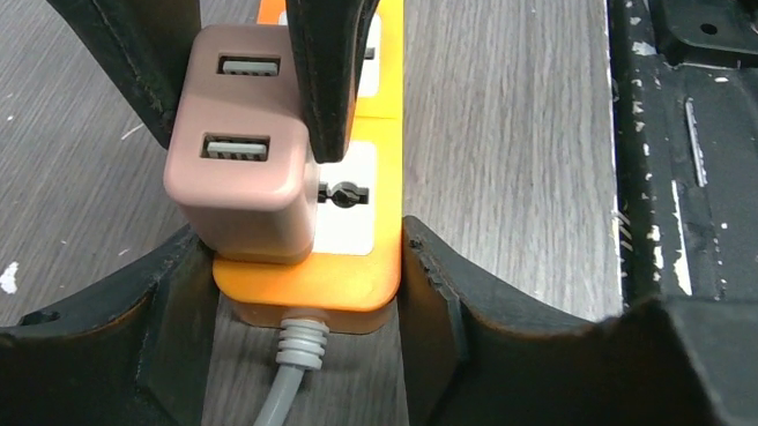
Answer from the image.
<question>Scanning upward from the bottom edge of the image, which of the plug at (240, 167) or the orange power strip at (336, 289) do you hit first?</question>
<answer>the orange power strip</answer>
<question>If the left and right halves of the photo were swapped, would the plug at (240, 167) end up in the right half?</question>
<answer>yes</answer>
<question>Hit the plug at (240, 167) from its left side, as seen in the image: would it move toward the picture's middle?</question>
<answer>yes</answer>
